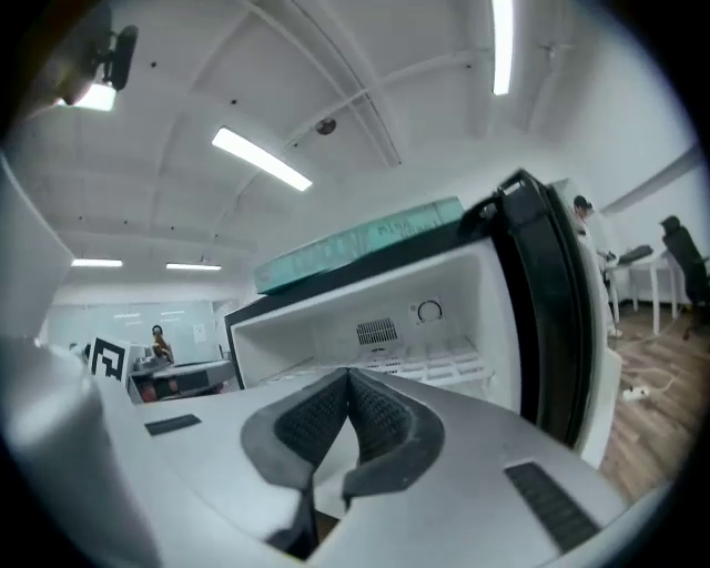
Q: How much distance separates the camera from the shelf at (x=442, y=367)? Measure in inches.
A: Around 7.2 inches.
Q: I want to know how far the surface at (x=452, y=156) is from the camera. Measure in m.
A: Around 2.084 metres.
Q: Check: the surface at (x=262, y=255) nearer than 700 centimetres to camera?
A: Yes.
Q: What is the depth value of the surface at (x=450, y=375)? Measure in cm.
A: Around 15.6 centimetres.
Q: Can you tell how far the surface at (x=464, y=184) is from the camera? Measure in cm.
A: Around 209.1 centimetres.
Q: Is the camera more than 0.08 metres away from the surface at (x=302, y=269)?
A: Yes.
